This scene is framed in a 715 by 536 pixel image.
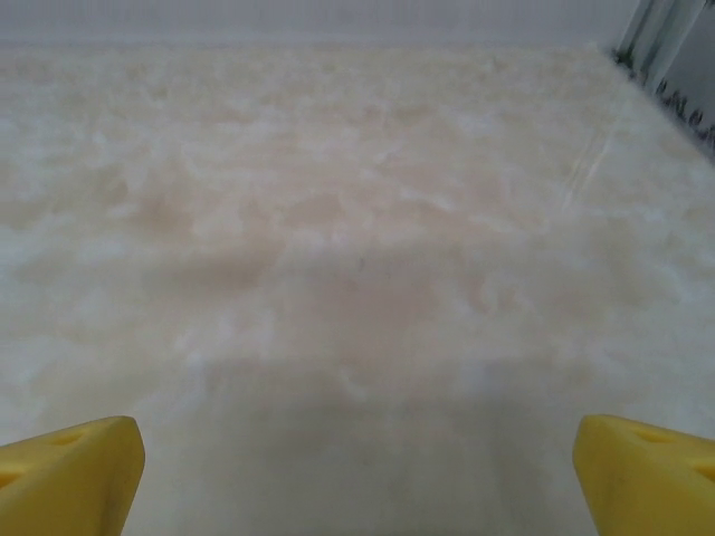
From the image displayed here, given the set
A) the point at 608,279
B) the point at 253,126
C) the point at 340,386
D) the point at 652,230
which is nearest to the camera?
the point at 340,386

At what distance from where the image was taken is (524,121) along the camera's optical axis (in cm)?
31.1

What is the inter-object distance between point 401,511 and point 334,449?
0.100 ft

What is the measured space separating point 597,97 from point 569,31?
0.13 metres

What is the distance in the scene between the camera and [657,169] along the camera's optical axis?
277 mm

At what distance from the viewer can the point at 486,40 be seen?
416 millimetres

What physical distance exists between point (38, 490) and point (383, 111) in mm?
297

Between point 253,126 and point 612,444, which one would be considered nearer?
point 612,444

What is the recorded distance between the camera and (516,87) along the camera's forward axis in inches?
13.53

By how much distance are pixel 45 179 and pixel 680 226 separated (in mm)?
364

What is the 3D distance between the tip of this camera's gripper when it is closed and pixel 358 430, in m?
0.07

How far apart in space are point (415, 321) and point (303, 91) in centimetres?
21.9

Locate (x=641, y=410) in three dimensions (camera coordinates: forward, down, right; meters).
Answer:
(0.170, 0.054, 0.111)

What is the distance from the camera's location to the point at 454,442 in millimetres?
160

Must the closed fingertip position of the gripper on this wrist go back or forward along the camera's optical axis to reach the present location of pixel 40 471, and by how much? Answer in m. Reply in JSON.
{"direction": "back", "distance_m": 0.026}

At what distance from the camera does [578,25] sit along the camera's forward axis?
41.7 centimetres

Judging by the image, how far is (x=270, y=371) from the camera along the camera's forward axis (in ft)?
0.58

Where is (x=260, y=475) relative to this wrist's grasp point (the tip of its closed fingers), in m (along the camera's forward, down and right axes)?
(0.058, 0.035, -0.034)

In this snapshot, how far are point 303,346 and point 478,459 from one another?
8.0 cm

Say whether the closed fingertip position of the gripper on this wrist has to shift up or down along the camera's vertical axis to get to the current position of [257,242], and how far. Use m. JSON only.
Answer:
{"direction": "up", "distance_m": 0.051}

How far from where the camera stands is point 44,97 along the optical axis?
0.32m

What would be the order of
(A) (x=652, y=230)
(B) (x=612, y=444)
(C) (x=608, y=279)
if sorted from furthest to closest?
(A) (x=652, y=230), (C) (x=608, y=279), (B) (x=612, y=444)

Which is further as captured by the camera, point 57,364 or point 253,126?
point 253,126

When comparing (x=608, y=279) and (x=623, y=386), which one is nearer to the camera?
(x=623, y=386)

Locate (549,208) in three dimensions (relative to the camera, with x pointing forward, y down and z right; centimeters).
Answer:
(24.8, -3.7, 10.9)

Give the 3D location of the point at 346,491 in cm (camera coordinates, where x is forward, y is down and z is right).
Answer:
(14.8, 7.4, -0.4)

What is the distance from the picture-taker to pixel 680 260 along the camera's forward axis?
0.22 metres
